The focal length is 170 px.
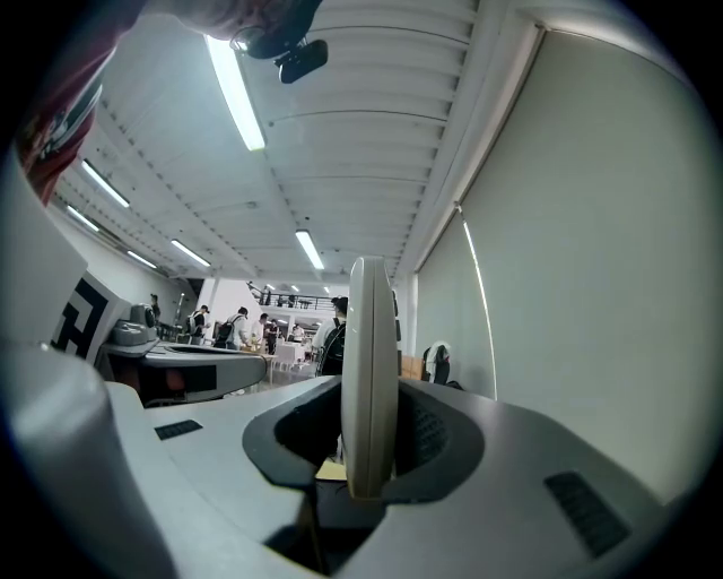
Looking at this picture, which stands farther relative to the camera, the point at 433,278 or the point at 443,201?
the point at 433,278

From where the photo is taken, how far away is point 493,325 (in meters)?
1.225

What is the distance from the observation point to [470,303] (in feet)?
5.207

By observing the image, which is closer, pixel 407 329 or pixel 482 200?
pixel 482 200

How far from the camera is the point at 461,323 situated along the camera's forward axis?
1.722 m

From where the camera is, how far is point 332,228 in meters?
2.952

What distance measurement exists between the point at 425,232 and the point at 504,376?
6.774ft

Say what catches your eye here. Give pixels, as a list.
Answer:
- remote (369, 372)

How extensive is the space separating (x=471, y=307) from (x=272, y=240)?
11.965ft

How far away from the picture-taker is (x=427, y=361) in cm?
153.9

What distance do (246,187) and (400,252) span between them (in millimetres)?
3013

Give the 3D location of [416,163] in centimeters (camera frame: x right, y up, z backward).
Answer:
(58.1, 154.6, -170.8)

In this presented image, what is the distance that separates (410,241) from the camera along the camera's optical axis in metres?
2.995

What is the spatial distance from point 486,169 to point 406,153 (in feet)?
2.901

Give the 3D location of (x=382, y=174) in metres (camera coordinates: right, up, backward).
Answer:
(0.191, 1.493, -1.895)

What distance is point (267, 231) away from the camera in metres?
2.941

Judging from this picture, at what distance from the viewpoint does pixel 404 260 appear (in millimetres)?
3496
